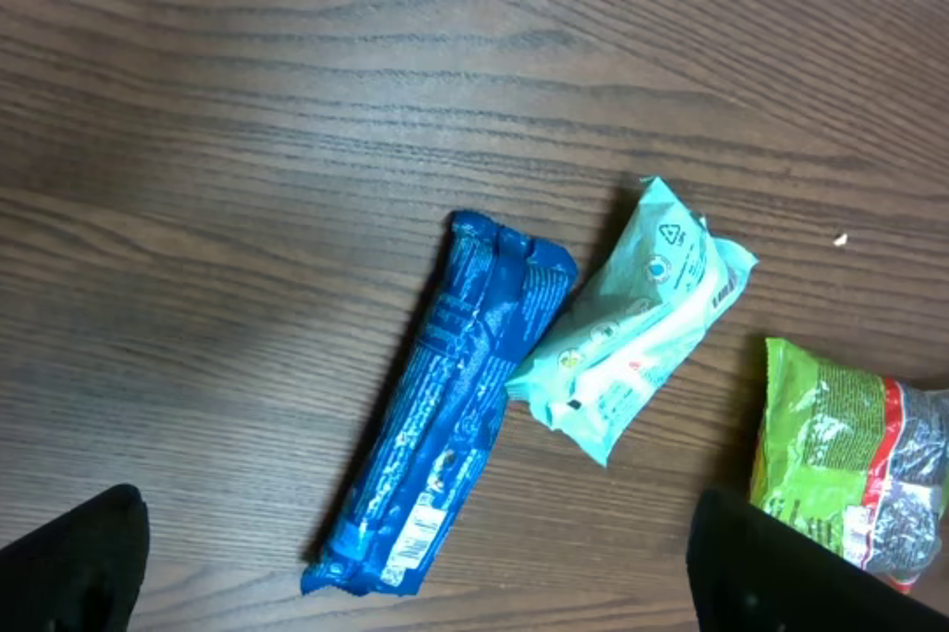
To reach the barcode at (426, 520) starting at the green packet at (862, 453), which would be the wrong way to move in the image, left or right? right
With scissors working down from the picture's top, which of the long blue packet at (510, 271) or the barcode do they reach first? the long blue packet
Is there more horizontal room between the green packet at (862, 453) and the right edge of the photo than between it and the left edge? no
